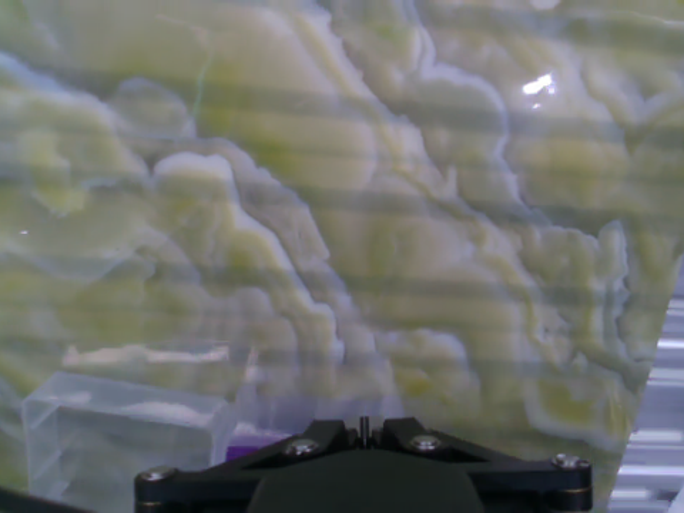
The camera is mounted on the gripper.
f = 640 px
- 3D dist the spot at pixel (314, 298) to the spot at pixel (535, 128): 4.9 in.
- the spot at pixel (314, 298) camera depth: 11.7 in.
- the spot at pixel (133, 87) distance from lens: 10.3 in.
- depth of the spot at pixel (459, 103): 10.6 in.
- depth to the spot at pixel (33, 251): 11.2 in.
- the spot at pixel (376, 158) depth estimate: 10.9 in.
